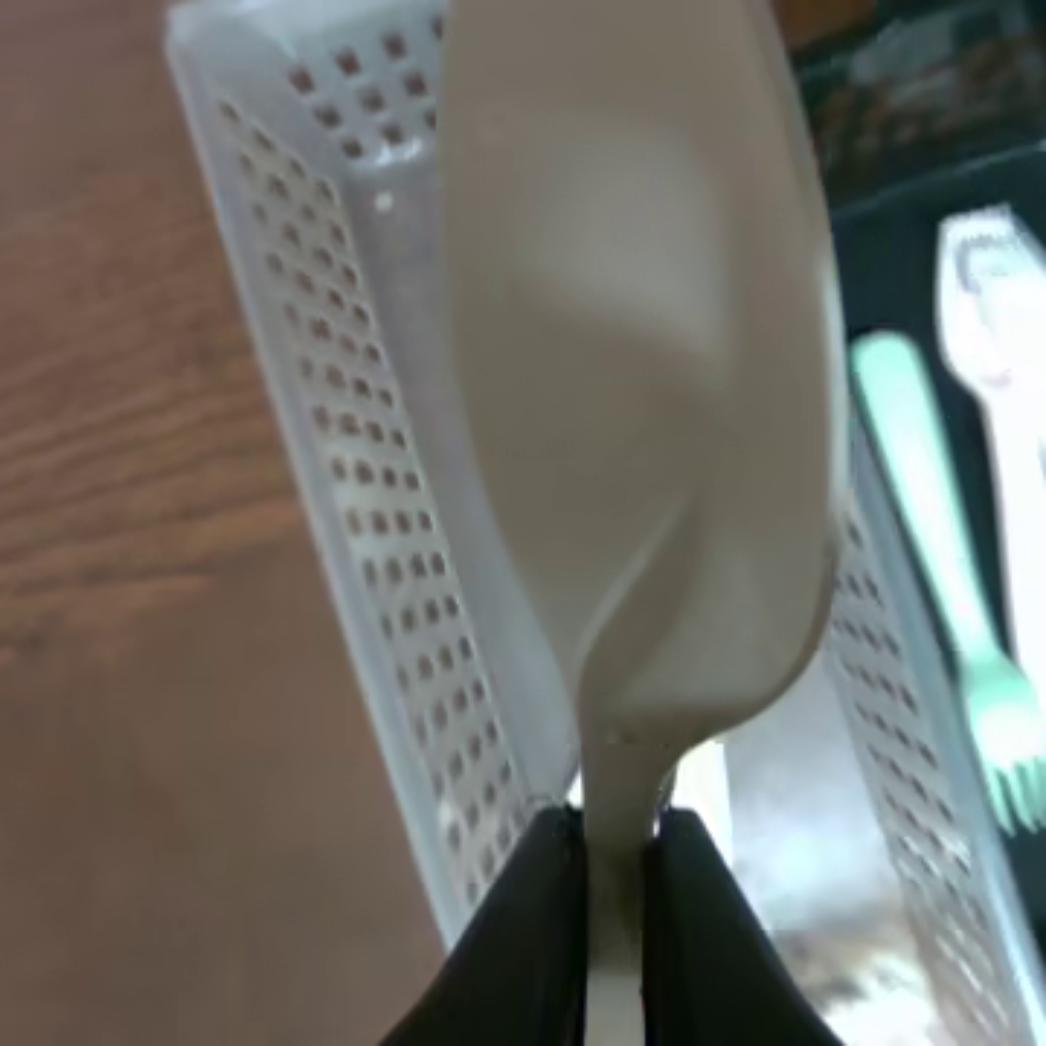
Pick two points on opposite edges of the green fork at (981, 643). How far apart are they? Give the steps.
True size ≈ 15.9 cm
Edge pixels: (881, 335), (1041, 826)
Size in the image = √((1041 - 881)² + (826 - 335)²) = 516 px
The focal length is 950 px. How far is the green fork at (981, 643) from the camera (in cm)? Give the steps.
Depth = focal length × true size / size in the image = 950 × 15.9 / 516 = 29.3 cm
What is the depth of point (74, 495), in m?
0.31
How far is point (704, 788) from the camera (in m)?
0.30
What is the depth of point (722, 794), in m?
0.30
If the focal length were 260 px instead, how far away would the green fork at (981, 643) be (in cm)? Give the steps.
Depth = focal length × true size / size in the image = 260 × 15.9 / 516 = 8.0 cm
